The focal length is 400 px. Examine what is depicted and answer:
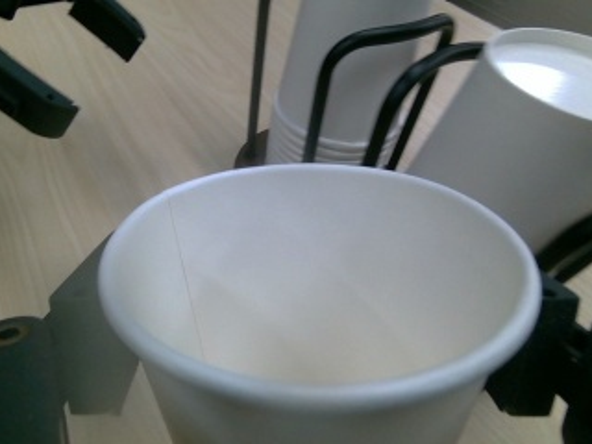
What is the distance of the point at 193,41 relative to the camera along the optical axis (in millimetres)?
389

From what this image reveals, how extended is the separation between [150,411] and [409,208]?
0.15 meters

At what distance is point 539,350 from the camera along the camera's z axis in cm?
7.3

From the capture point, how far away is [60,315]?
64 mm

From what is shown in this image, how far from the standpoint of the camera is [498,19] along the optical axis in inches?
60.88

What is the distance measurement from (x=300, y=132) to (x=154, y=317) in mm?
157

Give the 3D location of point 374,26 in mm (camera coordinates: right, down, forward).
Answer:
(33, -83, 173)

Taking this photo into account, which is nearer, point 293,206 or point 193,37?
point 293,206

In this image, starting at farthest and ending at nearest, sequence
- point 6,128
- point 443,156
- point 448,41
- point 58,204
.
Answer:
point 6,128
point 58,204
point 448,41
point 443,156

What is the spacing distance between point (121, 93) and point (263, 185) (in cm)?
28.2

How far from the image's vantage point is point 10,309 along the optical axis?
19.2cm

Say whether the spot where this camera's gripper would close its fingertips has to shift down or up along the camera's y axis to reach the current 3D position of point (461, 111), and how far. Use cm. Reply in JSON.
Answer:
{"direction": "up", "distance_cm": 4.4}

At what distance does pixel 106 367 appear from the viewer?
67 millimetres

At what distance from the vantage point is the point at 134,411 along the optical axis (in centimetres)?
17.2

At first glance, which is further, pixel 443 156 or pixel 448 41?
pixel 448 41

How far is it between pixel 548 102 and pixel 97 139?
0.27m

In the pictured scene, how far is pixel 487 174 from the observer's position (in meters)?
0.13

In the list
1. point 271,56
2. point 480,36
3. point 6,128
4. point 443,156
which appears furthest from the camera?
point 480,36

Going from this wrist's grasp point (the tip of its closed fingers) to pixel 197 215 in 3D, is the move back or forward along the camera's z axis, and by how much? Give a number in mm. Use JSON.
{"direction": "back", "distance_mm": 23}

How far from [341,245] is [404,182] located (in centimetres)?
2.0

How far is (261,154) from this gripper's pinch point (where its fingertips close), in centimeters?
17.4

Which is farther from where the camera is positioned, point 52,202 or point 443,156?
point 52,202

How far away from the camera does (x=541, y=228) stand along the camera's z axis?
12.7 centimetres

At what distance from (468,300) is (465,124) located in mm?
73

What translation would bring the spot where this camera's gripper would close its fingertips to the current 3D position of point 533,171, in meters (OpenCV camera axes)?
(0.068, -0.023, 0.005)

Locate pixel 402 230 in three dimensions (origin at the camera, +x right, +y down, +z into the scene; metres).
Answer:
(0.023, 0.002, 0.091)

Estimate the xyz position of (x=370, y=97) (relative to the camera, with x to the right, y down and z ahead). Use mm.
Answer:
(36, -60, 198)
